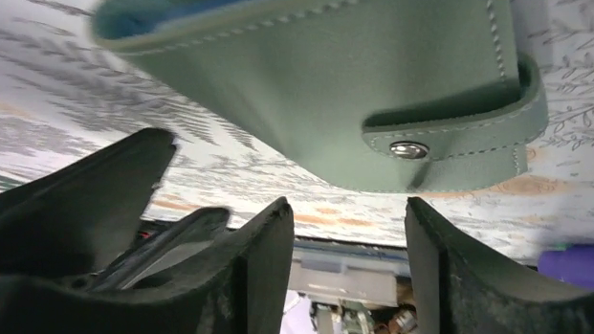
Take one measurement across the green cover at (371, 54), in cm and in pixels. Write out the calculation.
Real size ≈ 7.5 cm
Endpoints: (118, 54), (517, 54)
Size in pixels = 517 - 118 = 399 px
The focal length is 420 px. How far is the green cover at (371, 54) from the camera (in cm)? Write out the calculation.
Depth = focal length * real size / size in pixels = 420 * 7.5 / 399 = 7.9 cm
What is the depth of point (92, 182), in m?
0.149
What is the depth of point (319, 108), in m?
0.094
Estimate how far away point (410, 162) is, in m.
0.121
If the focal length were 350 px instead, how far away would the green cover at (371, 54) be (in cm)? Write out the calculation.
Depth = focal length * real size / size in pixels = 350 * 7.5 / 399 = 6.6 cm
